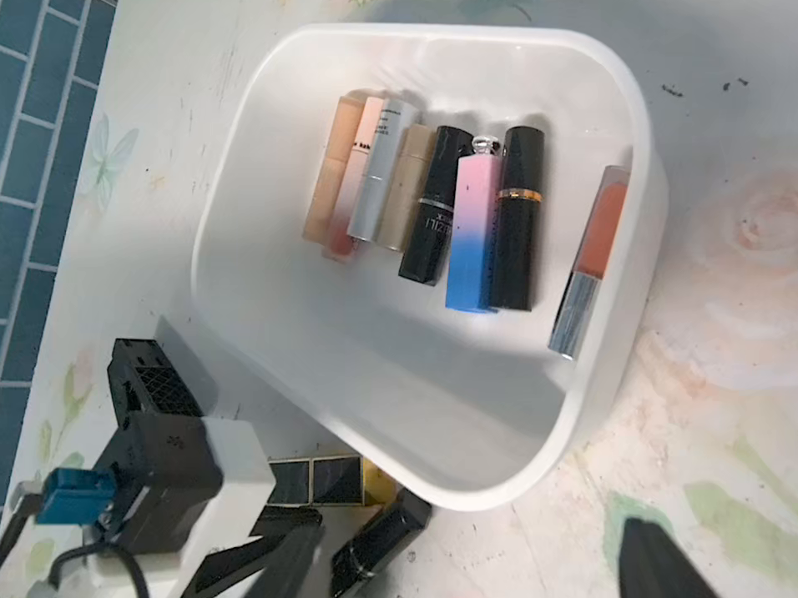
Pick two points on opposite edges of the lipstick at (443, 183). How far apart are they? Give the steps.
Actual size ~ 7.7 cm
Edges: (417, 281), (458, 129)
Apparent size = sqrt((458 - 417)**2 + (281 - 129)**2) = 157 px
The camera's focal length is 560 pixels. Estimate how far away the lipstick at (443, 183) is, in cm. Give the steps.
Depth = focal length * actual size / apparent size = 560 * 7.7 / 157 = 27.5 cm
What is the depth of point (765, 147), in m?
0.22
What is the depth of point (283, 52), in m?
0.32
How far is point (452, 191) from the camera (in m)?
0.29
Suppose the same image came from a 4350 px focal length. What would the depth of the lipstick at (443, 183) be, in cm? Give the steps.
Depth = focal length * actual size / apparent size = 4350 * 7.7 / 157 = 213.3 cm
